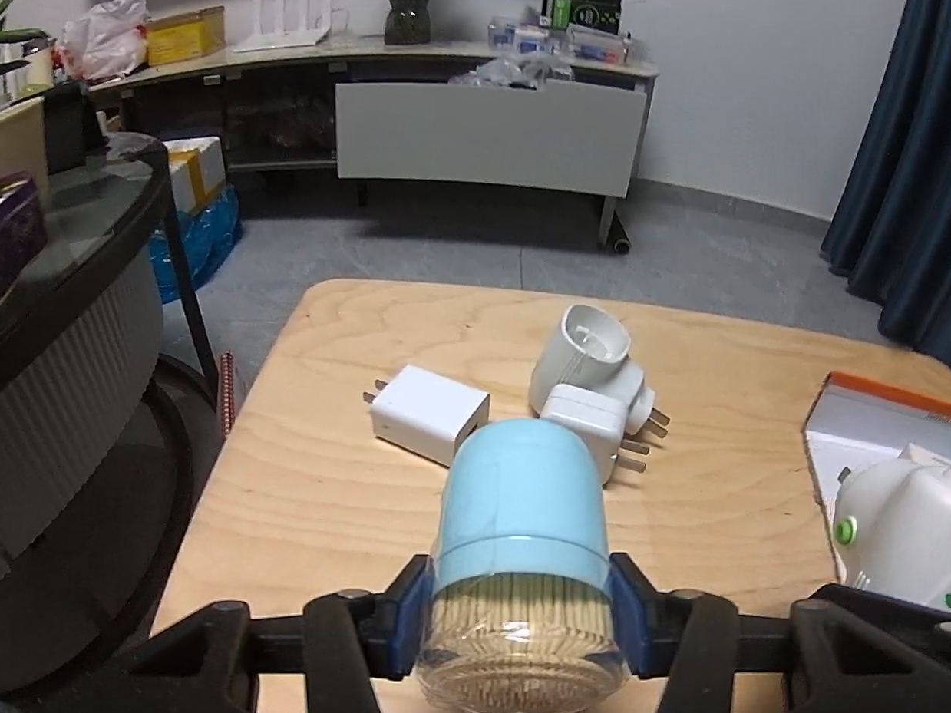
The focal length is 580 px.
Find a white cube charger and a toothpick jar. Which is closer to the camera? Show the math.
White cube charger: at (428, 413), depth ≈ 27.9 cm
Toothpick jar: at (520, 528), depth ≈ 12.6 cm
Depths: 12.6 < 27.9
Closer: toothpick jar
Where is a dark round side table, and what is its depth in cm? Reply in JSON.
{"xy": [64, 275], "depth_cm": 29.0}
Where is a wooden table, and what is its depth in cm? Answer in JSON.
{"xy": [340, 497], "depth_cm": 26.9}
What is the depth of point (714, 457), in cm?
31.6
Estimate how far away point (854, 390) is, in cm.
31.1
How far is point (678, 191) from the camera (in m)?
1.523
